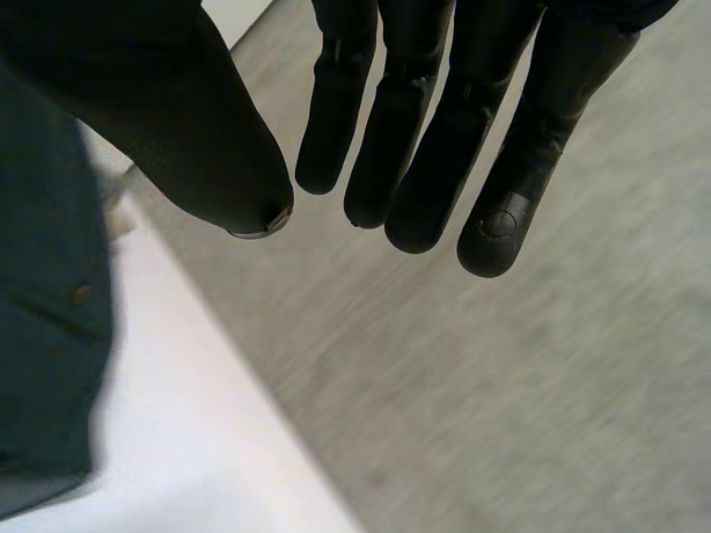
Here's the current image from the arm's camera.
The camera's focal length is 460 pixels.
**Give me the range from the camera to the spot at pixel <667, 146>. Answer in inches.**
24.4

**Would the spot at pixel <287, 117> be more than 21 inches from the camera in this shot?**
yep

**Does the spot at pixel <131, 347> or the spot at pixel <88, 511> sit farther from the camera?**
spot at pixel <131, 347>

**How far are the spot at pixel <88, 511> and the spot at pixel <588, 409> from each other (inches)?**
23.1

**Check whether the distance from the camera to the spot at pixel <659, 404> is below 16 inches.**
nope

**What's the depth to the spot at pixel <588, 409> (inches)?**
24.0

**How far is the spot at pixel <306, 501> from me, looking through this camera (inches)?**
25.3

